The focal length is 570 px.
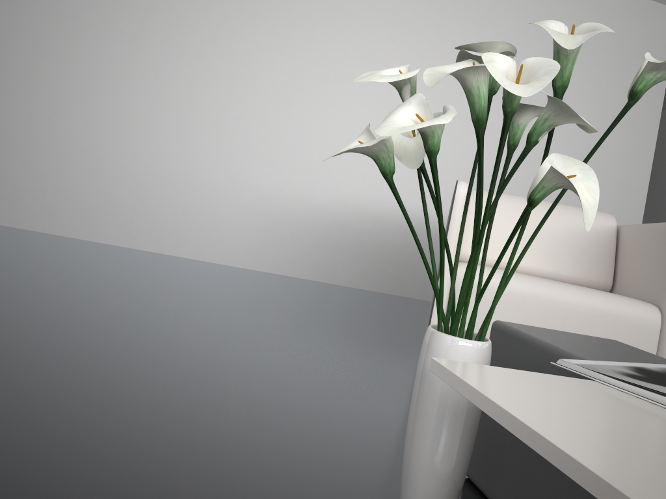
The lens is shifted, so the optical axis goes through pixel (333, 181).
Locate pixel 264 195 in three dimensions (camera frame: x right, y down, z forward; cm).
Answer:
(-44, 9, 366)

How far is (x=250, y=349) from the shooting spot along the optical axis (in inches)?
68.9

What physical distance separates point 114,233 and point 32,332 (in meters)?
2.06

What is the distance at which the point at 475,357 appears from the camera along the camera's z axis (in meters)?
0.88

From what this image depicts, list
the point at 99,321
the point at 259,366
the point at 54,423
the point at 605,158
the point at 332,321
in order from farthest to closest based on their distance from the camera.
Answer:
the point at 605,158 > the point at 332,321 > the point at 99,321 > the point at 259,366 > the point at 54,423

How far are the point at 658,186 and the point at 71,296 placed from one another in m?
5.97

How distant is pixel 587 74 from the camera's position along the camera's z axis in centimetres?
418

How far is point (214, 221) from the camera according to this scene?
3595 mm

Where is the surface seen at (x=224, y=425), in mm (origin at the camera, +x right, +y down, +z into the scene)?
(-217, 491, 1146)

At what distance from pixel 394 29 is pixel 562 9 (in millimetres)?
1293

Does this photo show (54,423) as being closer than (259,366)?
Yes

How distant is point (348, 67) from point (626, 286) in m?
2.22

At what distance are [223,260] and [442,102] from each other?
1810mm

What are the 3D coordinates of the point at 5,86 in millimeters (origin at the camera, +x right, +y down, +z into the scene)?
(-1913, -554, 3345)

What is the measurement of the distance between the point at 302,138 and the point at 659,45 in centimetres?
282

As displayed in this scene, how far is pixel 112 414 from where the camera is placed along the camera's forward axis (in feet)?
3.59

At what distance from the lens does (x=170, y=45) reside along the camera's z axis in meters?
3.55

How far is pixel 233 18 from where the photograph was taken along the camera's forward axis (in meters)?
3.63

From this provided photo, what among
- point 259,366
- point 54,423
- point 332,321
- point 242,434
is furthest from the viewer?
point 332,321

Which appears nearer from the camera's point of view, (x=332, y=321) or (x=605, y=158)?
(x=332, y=321)

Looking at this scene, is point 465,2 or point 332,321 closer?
point 332,321

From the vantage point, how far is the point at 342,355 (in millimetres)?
1917

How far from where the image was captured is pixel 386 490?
3.31ft
